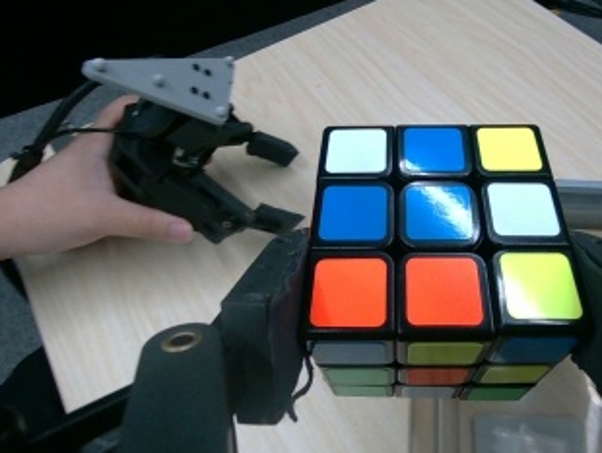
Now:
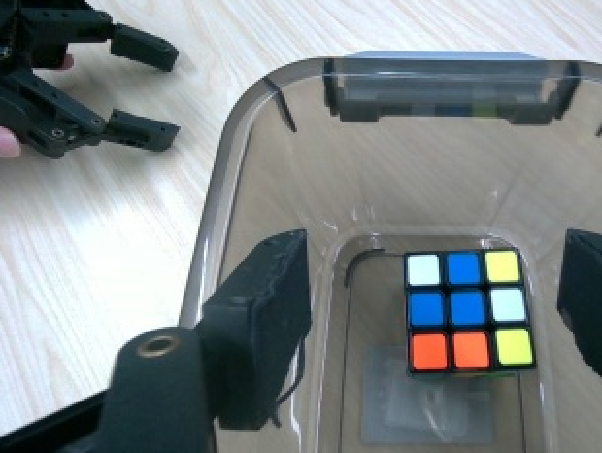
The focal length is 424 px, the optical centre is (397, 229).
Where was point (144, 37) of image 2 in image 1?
[274, 141]
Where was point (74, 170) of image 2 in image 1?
[209, 250]
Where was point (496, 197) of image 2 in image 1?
hidden
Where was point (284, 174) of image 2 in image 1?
hidden
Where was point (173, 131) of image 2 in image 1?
[300, 220]
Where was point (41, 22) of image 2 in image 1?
[212, 136]
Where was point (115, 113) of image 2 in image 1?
[261, 206]
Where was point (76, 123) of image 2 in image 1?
[234, 215]
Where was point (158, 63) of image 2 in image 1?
[280, 160]
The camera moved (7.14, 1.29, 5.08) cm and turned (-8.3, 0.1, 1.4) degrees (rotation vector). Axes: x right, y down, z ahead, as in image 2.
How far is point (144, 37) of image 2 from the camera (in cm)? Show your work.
In image 1: (274, 141)
Lens distortion: small
With the camera's turn undone = (274, 141) rotated by (8.3, -0.1, -1.4) degrees = (265, 78)
Disparity in x = 265 - 144 = 121 px
Pixels from centre = 265 - 397 = -132 px
Depth = (focal length * move right - pixels from centre * move ahead) / disparity = (424 * 7.14 - (-132) * 5.08) / 121 = (3027.36 - (-670.56)) / 121 = 3697.92 / 121 = 30.6 cm
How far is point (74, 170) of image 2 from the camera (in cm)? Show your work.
In image 1: (209, 250)
Lens distortion: small
With the camera's turn undone = (209, 250) rotated by (8.3, -0.1, -1.4) degrees = (207, 193)
Disparity in x = 207 - 74 = 133 px
Pixels from centre = 207 - 397 = -190 px
Depth = (focal length * move right - pixels from centre * move ahead) / disparity = (424 * 7.14 - (-190) * 5.08) / 133 = (3027.36 - (-965.2)) / 133 = 3992.56 / 133 = 30.0 cm
